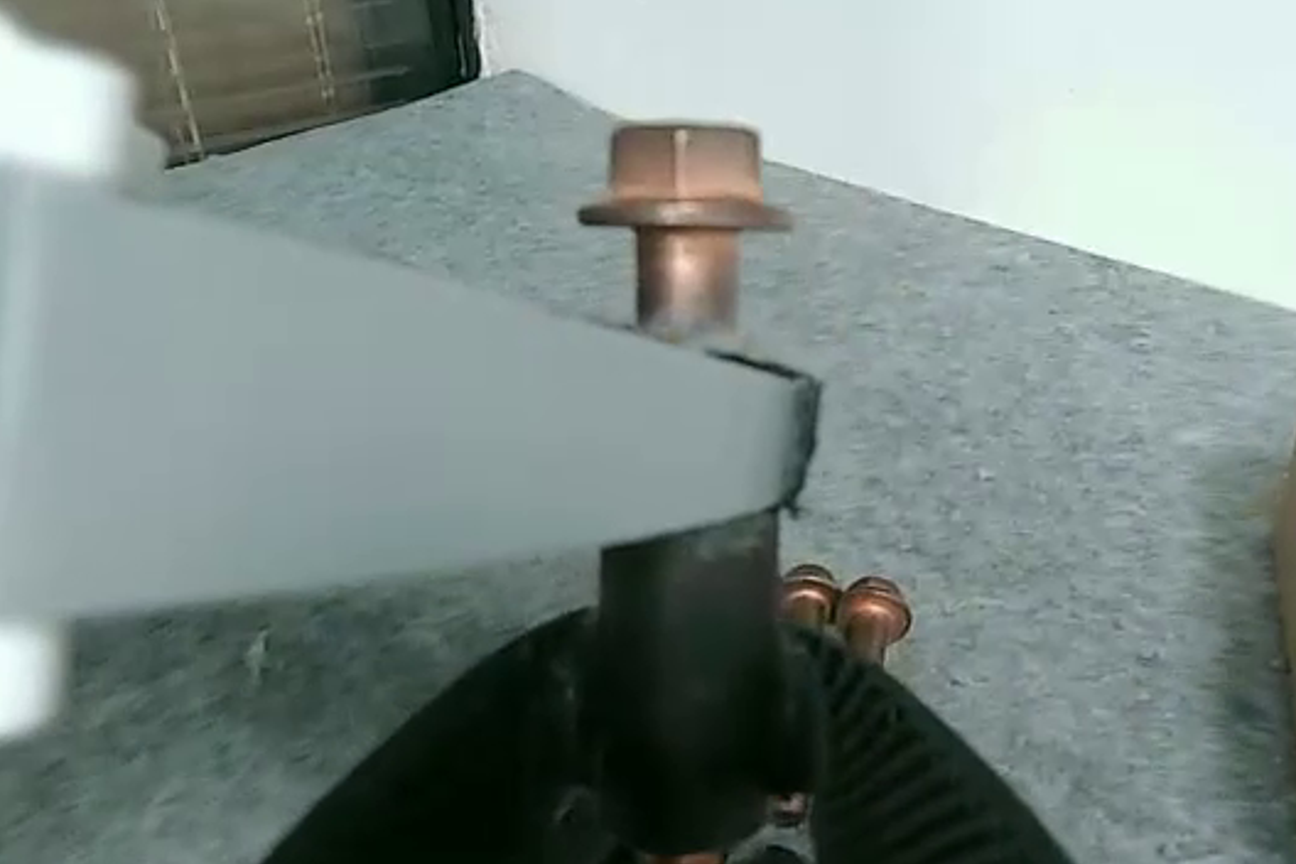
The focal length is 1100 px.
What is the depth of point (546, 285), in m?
0.518
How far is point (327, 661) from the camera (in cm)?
30.0
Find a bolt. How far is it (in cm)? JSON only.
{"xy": [875, 617], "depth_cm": 29.1}
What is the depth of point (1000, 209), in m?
0.525
